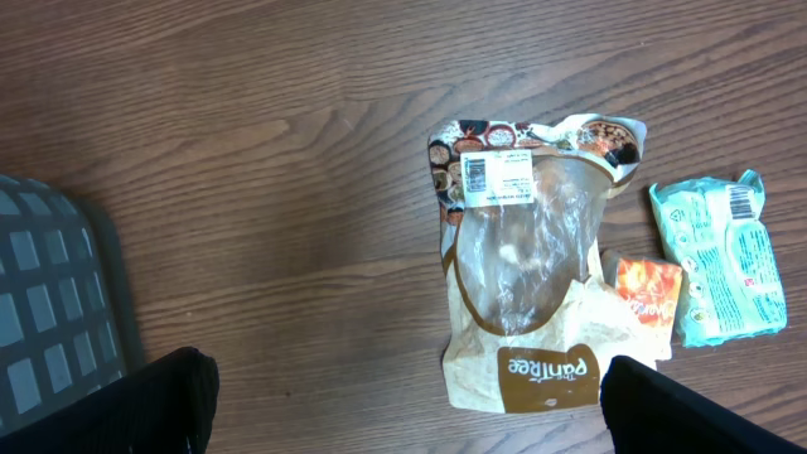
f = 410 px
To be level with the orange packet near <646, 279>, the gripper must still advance 17.7 centimeters.
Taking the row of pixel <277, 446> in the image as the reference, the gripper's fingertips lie above it.
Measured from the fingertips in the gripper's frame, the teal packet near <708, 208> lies 22.2 centimeters right, 4.5 centimeters down and 20.2 centimeters forward.
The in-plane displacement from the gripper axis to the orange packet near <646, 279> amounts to 17.4 centimeters right and 9.0 centimeters down.
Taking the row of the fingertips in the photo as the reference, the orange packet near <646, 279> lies above it.
